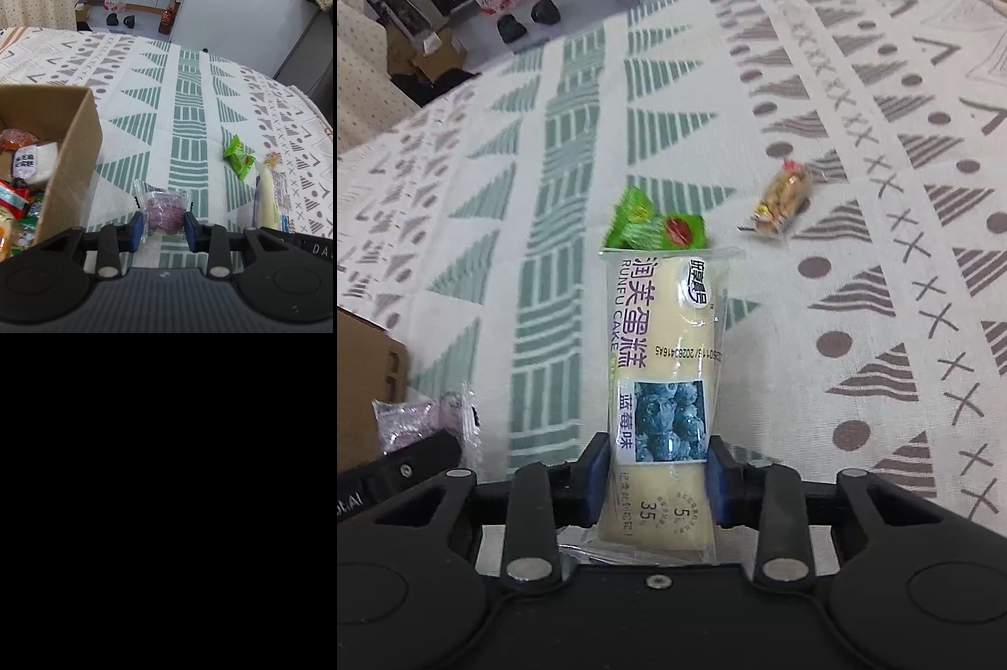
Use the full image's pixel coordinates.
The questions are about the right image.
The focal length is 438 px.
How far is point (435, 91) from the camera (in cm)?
131.5
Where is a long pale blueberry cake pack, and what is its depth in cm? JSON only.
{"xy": [663, 363], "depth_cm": 13.9}
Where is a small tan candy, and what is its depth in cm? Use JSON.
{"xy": [784, 200], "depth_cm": 23.2}
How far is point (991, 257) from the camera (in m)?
0.186
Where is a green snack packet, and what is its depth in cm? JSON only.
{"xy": [652, 228], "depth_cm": 23.9}
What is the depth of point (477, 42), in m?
1.735
